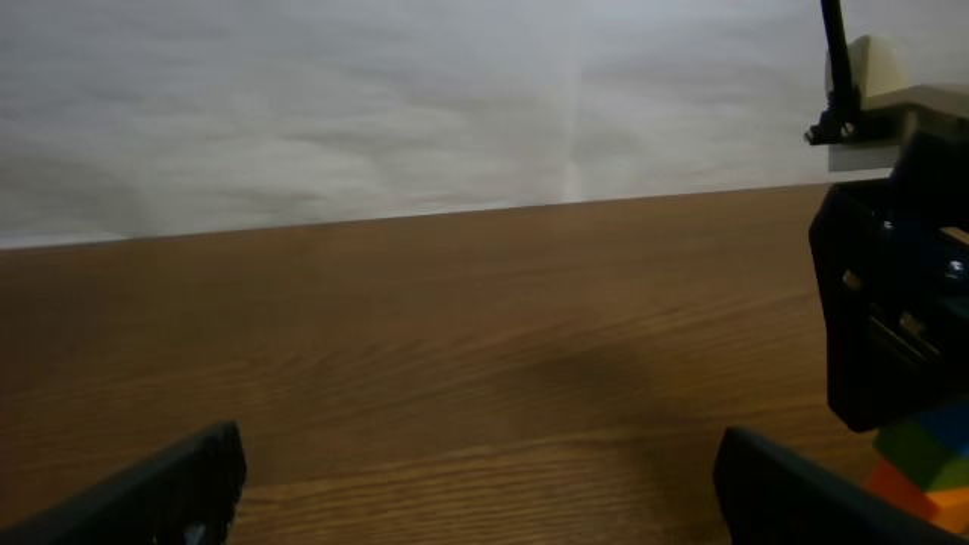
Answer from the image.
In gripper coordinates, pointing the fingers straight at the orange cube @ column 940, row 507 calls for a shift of 19.7 centimeters right and 10.7 centimeters down.
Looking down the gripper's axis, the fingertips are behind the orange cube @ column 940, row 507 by 7.7 centimeters.
